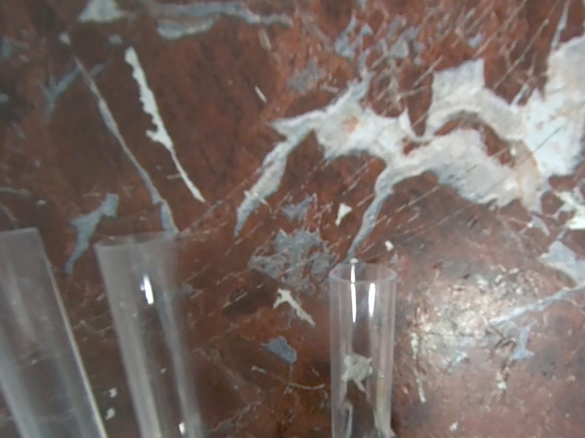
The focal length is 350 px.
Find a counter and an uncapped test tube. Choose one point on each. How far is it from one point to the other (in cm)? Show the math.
Counter: at (488, 68), depth ≈ 7.7 cm
Uncapped test tube: at (361, 392), depth ≈ 9.5 cm
Difference in the image plane ≈ 7.7 cm
Depth difference = 9.5 - 7.7 = 1.8 cm
Straight-line distance = √(difference in the image plane² + depth difference²) = √(7.7² + 1.8²) = 7.9 cm
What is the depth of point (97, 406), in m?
0.09
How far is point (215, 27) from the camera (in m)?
0.07
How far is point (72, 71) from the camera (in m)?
0.07
